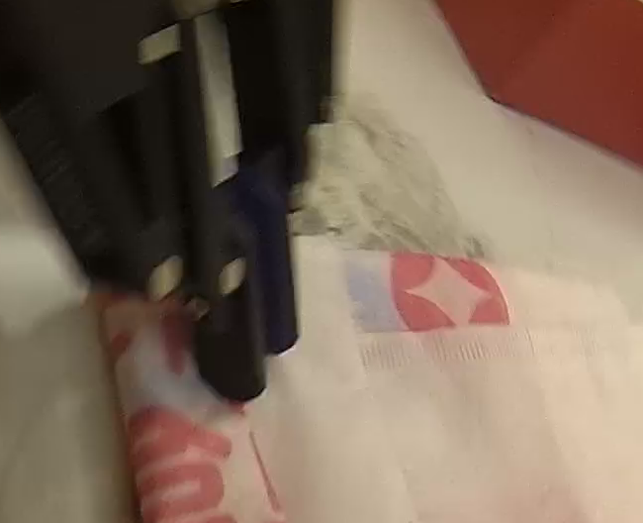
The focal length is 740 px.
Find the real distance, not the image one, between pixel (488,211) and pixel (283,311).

approximately 18.9 centimeters

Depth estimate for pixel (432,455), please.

approximately 21.3 centimeters

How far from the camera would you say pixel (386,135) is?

approximately 33.8 centimeters

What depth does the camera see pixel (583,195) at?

approximately 41.2 centimeters

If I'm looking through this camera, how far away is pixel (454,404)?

approximately 22.9 centimeters

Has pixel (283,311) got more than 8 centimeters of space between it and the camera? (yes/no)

yes

